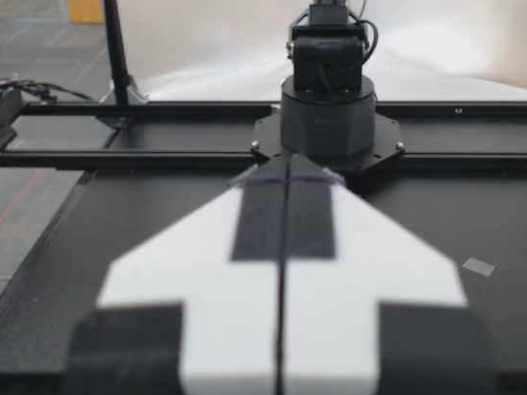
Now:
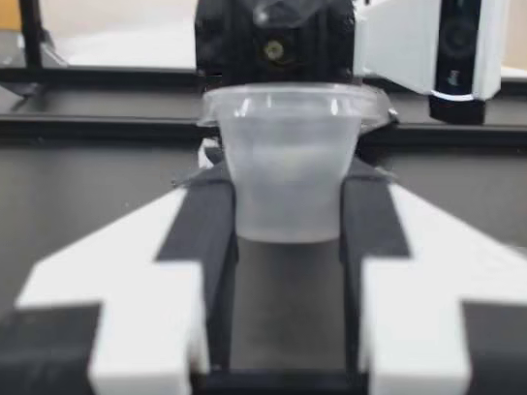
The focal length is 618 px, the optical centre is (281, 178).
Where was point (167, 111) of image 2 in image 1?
[225, 142]
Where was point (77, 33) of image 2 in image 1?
[155, 73]
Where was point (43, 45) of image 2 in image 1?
[128, 87]
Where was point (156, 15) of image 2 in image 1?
[216, 55]
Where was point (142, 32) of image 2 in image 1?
[206, 70]
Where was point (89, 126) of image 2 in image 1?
[166, 160]
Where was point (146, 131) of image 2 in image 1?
[209, 162]
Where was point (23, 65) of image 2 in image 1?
[114, 102]
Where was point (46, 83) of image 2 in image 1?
[132, 117]
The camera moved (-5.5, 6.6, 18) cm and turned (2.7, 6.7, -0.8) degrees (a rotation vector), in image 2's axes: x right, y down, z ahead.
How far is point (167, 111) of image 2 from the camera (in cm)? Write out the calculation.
In image 1: (225, 142)
Lens distortion: small
Without the rotation = (225, 142) rotated by (-2.7, -6.7, 0.8) degrees = (151, 170)
Disparity in y = 170 - 111 = 59 px
Pixels from centre = 170 - 178 = -8 px
Depth = (focal length * move down - pixels from centre * move ahead) / disparity = (618 * 6.6 - (-8) * 18) / 59 = (4078.8 - (-144)) / 59 = 4222.8 / 59 = 71.6 cm
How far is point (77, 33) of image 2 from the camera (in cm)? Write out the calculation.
In image 1: (155, 73)
Lens distortion: small
Without the rotation = (155, 73) rotated by (-2.7, -6.7, 0.8) degrees = (80, 98)
Disparity in y = 98 - 33 = 65 px
Pixels from centre = 98 - 178 = -80 px
Depth = (focal length * move down - pixels from centre * move ahead) / disparity = (618 * 6.6 - (-80) * 18) / 65 = (4078.8 - (-1440)) / 65 = 5518.8 / 65 = 84.9 cm
